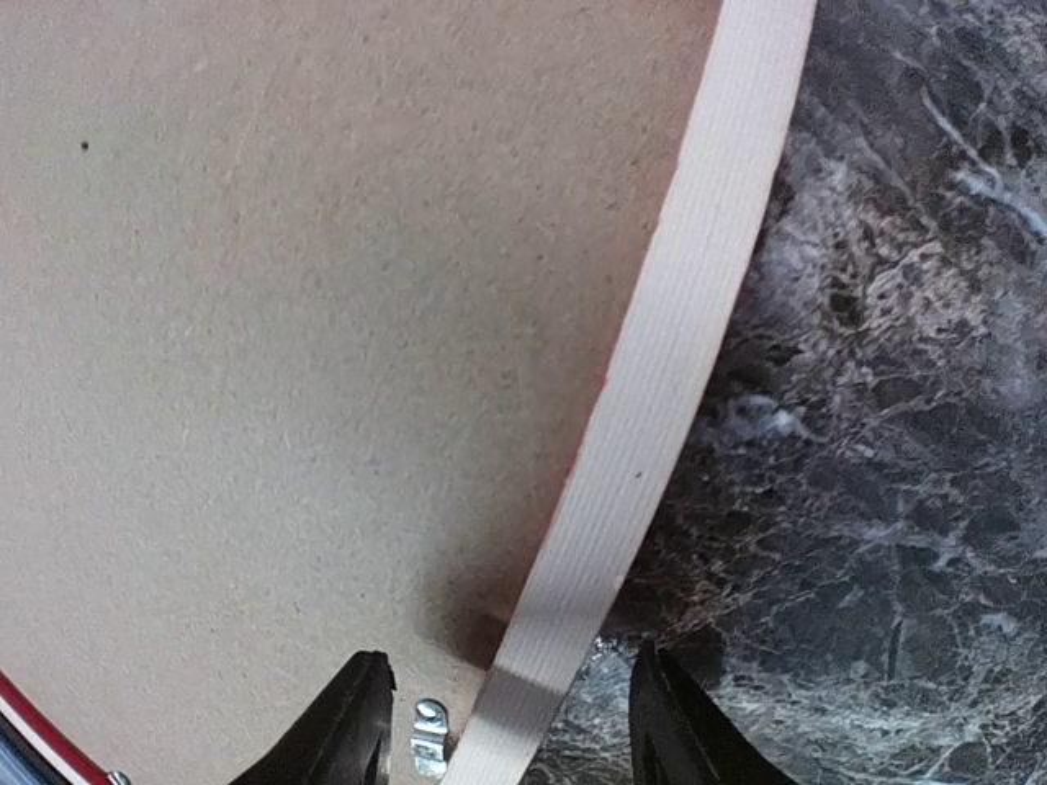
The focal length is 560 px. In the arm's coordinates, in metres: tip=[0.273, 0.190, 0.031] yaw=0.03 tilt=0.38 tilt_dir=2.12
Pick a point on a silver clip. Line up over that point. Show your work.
Silver clip: pixel (431, 735)
Where the gripper would land: (519, 655)
Error right in the picture ≈ -0.023 m
Error up in the picture ≈ -0.034 m
Picture right, in the arm's axes = (cos(yaw), sin(yaw)) = (cos(0.03), sin(0.03)) = (1.000, 0.030)
Picture up, in the arm's axes = (-sin(yaw), cos(yaw)) = (-0.030, 1.000)
Move = error right · picture right + error up · picture up = -0.023 · (1.000, 0.030) + (-0.034) · (-0.030, 1.000) = (-0.022, -0.035) m
New position = tip + move = (0.273, 0.190) + (-0.022, -0.035) = (0.251, 0.155) m
Length of the move = √((-0.022)² + (-0.035)²) = 0.041 m
Lined up before moving (within 0.02 m)? 0.041 ≥ 0.02, so no
